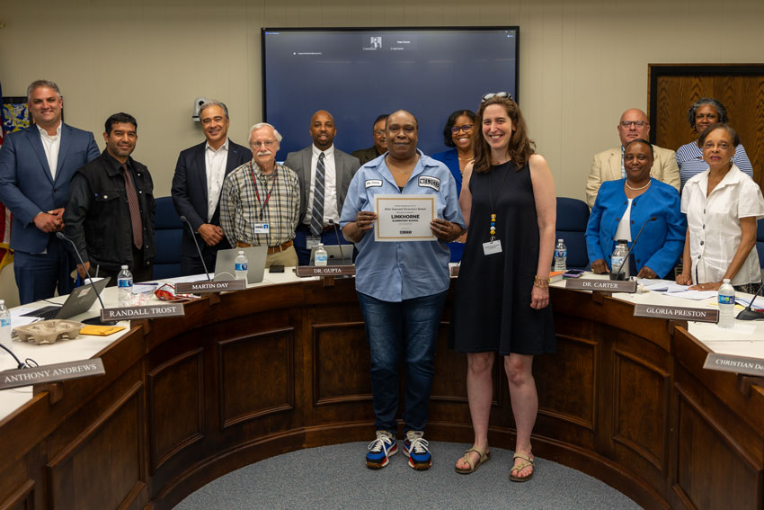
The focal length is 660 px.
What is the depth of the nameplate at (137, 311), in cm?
222.9
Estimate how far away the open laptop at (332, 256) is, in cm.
319.5
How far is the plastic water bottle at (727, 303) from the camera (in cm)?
217.2
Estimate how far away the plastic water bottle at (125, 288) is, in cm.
266.2
